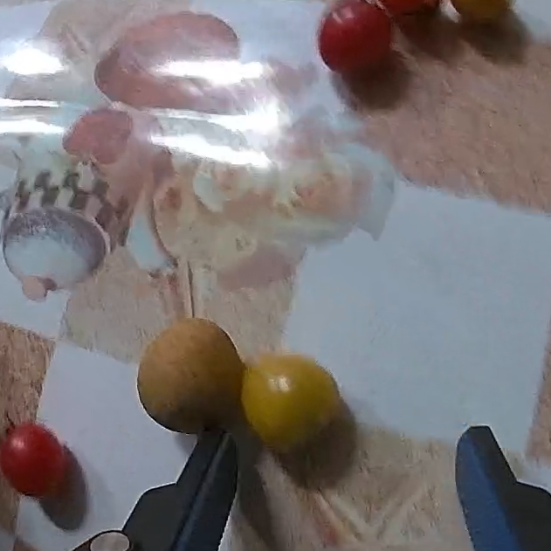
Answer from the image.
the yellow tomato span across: 21 millimeters
